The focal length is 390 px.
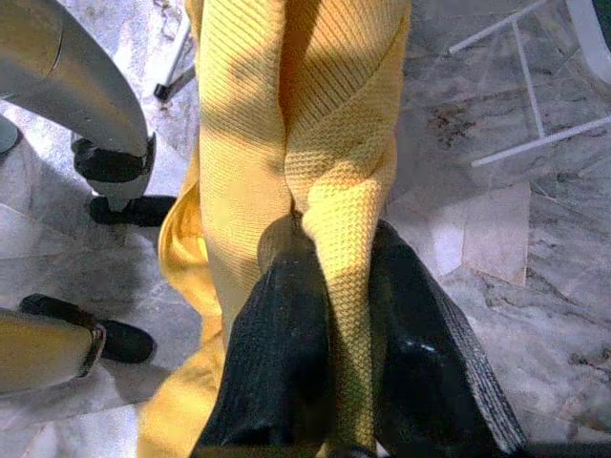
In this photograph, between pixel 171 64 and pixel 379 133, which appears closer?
pixel 379 133

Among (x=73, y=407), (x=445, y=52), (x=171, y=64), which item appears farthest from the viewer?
(x=445, y=52)

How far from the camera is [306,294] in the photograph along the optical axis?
6.1 cm

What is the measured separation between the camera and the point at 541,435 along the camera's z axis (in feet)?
2.840

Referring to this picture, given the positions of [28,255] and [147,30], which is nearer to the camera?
[28,255]

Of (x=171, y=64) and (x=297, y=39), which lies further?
(x=171, y=64)

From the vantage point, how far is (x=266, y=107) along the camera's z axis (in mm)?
74

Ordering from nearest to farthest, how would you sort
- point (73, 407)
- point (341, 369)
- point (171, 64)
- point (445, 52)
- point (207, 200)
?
point (341, 369)
point (207, 200)
point (73, 407)
point (171, 64)
point (445, 52)

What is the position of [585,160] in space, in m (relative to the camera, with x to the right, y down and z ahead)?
(0.857, -0.196, 1.163)

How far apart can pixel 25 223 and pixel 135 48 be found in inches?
18.69

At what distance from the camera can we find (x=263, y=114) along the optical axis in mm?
75

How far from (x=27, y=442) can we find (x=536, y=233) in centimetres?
120.5

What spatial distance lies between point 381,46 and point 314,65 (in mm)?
12

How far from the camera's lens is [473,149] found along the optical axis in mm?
1053

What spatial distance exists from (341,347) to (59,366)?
0.427 m

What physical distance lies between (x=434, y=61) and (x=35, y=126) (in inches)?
40.57

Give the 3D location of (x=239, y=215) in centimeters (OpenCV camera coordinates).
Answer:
(-1.8, -0.3, 10.4)

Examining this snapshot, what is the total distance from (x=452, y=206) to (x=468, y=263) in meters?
0.150

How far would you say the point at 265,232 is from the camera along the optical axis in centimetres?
9.3

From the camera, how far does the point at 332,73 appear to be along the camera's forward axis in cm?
6.8

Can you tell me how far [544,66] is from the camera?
1223 millimetres

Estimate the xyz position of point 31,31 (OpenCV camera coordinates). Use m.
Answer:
(-0.211, -0.150, 0.296)

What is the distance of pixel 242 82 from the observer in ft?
0.240
